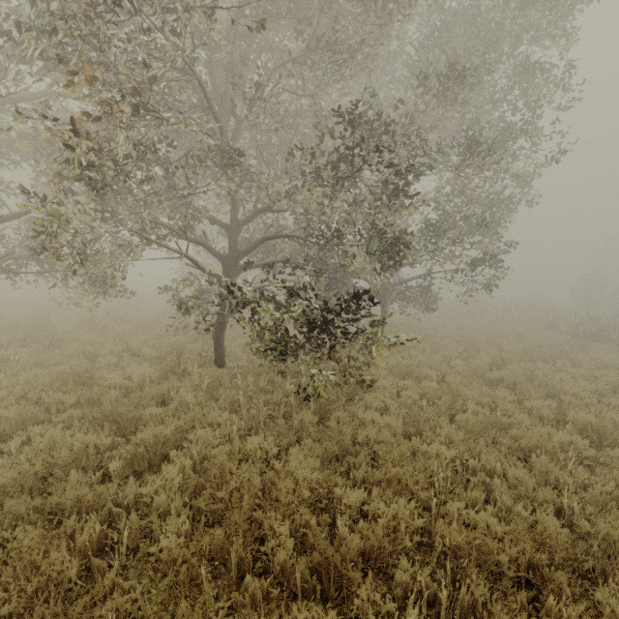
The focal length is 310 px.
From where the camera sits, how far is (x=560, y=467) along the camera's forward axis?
512cm

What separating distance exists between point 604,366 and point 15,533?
1723 centimetres

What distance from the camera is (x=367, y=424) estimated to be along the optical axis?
229 inches

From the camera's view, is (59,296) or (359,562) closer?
(359,562)

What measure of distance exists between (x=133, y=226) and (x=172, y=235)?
0.86 meters

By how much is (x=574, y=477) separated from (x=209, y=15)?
29.5ft

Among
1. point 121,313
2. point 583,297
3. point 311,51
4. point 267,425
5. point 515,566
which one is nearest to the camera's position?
point 515,566

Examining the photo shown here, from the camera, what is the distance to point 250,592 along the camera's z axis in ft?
9.57

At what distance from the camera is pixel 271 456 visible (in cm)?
519

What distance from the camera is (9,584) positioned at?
2754mm

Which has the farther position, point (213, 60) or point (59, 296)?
point (59, 296)

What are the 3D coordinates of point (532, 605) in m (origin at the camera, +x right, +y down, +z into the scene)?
(2.28, 3.03, 3.16)

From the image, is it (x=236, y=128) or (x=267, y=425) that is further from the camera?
(x=236, y=128)

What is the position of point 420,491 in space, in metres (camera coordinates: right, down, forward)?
(1.41, 2.32, 3.94)

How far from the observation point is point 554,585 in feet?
9.90

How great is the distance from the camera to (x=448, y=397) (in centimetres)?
698

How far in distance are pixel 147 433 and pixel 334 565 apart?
3.24m

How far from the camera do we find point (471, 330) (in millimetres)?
17359

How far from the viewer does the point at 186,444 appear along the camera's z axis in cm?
501

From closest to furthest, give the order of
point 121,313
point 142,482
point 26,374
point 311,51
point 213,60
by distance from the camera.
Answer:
1. point 142,482
2. point 26,374
3. point 311,51
4. point 213,60
5. point 121,313

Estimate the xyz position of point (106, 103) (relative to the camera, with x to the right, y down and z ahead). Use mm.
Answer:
(-2634, -2672, 4023)

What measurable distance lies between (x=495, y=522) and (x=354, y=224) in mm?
5476
